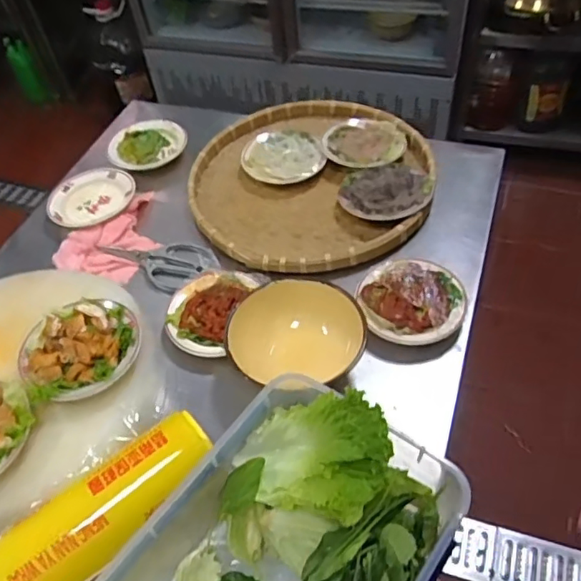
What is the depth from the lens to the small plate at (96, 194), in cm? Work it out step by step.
Edge pixels: (47, 215), (135, 181)
Physical span across the line of sight ≈ 16.5 cm
Apparent span = √((135 - 47)² + (215 - 181)²) = 94 px
Focal length ≈ 560 px
Distance from the camera = focal length · physical span / apparent span = 560 · 16.5 / 94 = 98.3 cm
